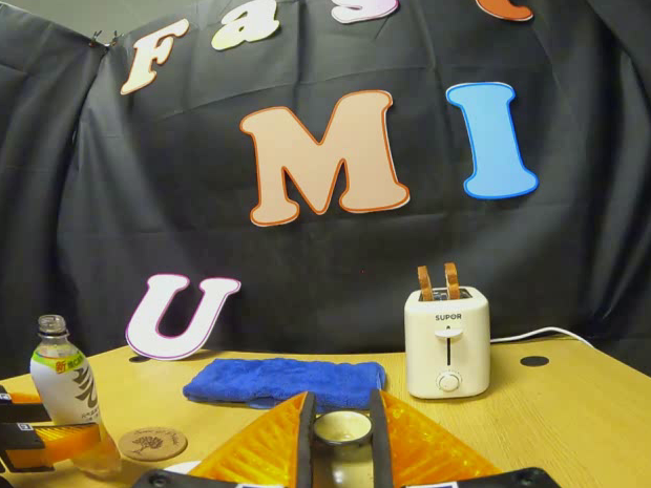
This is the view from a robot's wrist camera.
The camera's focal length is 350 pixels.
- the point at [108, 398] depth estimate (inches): 19
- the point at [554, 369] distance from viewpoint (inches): 18
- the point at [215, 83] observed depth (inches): 35
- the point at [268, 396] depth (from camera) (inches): 19
